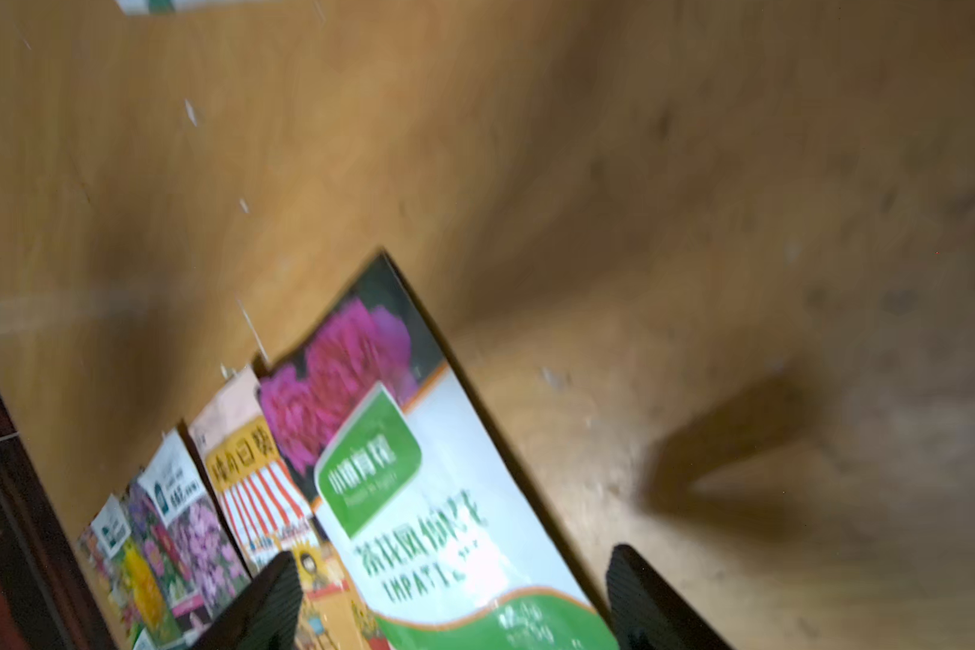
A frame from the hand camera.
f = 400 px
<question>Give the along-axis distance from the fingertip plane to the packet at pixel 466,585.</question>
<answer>That'd be 3.0cm.</answer>
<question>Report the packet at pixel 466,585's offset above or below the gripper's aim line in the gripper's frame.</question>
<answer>Move 4.9cm down.</answer>
